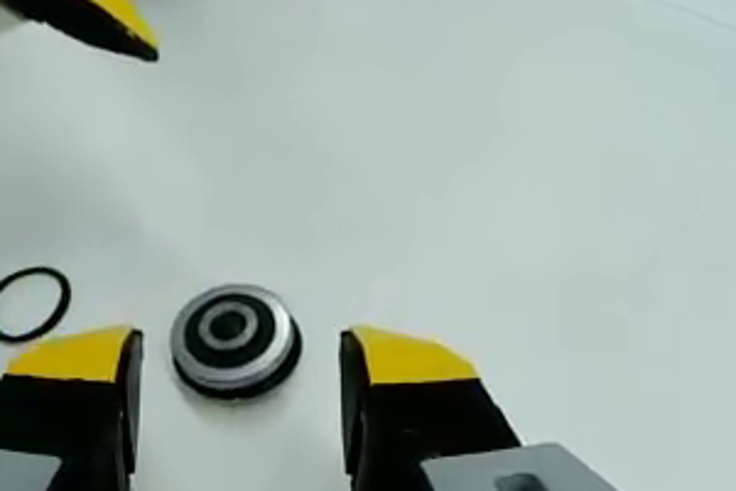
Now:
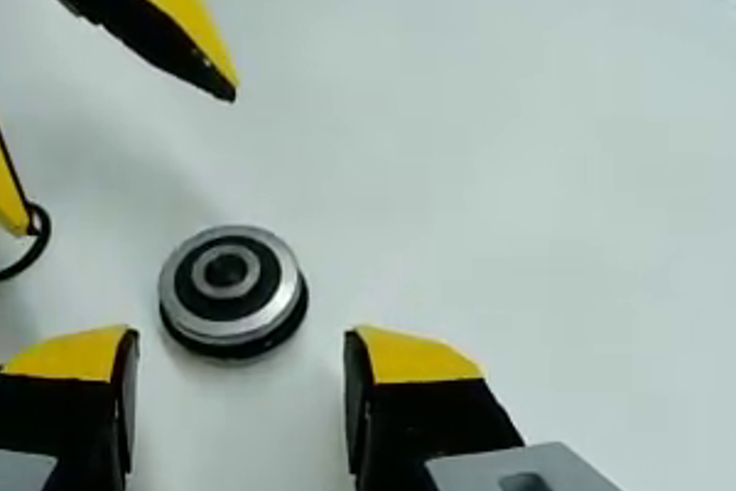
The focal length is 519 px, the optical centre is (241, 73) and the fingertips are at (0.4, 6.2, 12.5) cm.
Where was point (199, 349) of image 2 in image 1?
[207, 392]
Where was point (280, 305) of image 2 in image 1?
[277, 351]
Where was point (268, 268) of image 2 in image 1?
[264, 321]
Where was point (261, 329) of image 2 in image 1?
[260, 373]
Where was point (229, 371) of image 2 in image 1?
[234, 411]
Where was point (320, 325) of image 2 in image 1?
[313, 365]
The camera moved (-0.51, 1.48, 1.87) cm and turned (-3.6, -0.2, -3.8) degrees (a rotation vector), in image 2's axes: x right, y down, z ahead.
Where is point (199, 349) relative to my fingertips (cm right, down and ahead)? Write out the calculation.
Same point in image 1: (207, 392)
Lens distortion: too large to triangulate
Estimated depth ≈ 13.3 cm
Right of the camera ≈ -1.2 cm
Down from the camera ≈ 7.9 cm
Offset = (right, down, depth) − fingertips = (-1.2, 7.9, 13.3) − (0.4, 6.2, 12.5) = (-1.6, 1.7, 0.8) cm
Would the fingertips close on that exact spot? maybe
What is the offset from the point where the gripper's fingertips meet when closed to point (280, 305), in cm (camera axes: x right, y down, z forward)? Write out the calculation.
Same point in image 1: (277, 351)
Lens distortion: too large to triangulate
Estimated depth ≈ 13.3 cm
Right of the camera ≈ 1.1 cm
Down from the camera ≈ 6.4 cm
Offset = (right, down, depth) − fingertips = (1.1, 6.4, 13.3) − (0.4, 6.2, 12.5) = (0.7, 0.2, 0.8) cm
Would the fingertips close on that exact spot? maybe
